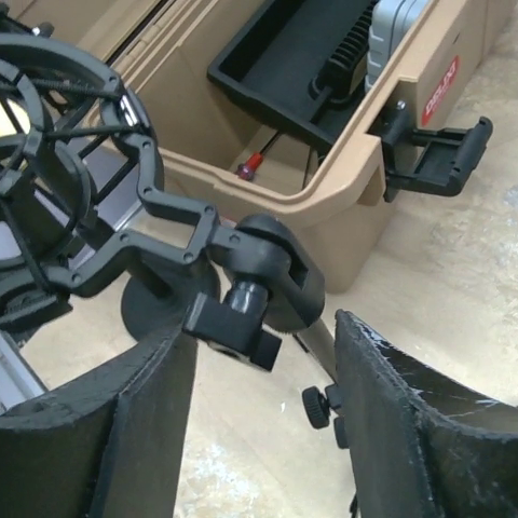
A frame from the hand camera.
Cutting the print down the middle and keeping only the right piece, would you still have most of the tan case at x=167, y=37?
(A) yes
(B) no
(B)
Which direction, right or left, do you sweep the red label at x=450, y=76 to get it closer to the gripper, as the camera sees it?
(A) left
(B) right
(A)
